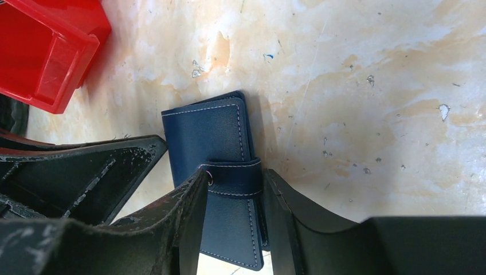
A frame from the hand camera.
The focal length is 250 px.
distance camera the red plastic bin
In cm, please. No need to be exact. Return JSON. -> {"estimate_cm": 20}
